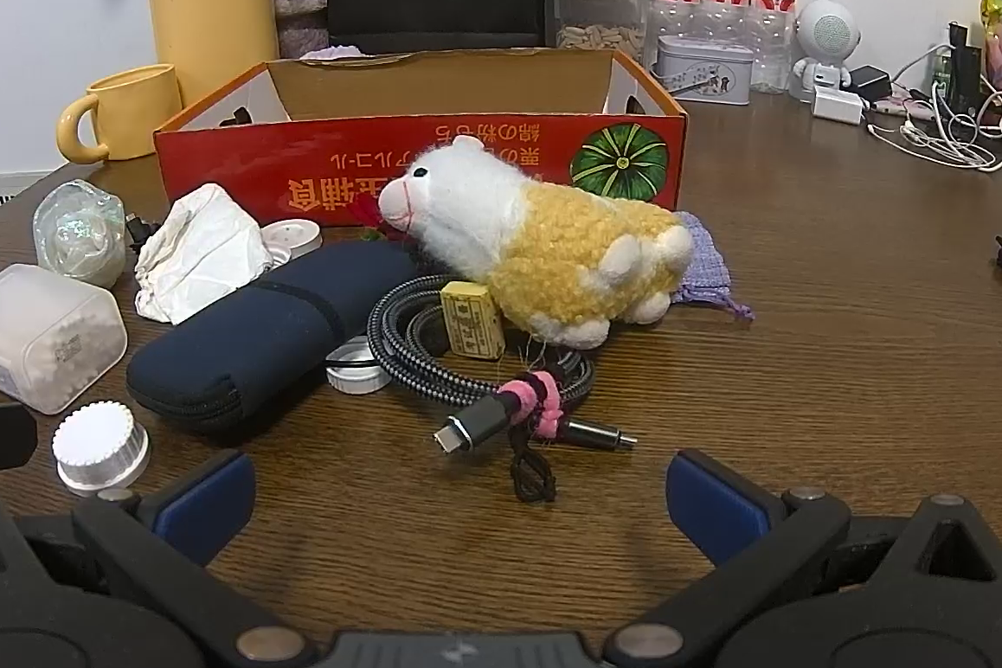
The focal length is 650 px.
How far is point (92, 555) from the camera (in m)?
0.07
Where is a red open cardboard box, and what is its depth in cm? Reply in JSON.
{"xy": [350, 146], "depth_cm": 36.0}
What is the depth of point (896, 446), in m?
0.21
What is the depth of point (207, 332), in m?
0.24
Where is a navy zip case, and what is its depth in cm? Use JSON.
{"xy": [275, 341], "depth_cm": 23.3}
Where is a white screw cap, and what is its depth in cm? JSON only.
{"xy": [99, 445], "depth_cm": 20.9}
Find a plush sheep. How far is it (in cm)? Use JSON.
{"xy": [552, 265], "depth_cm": 23.2}
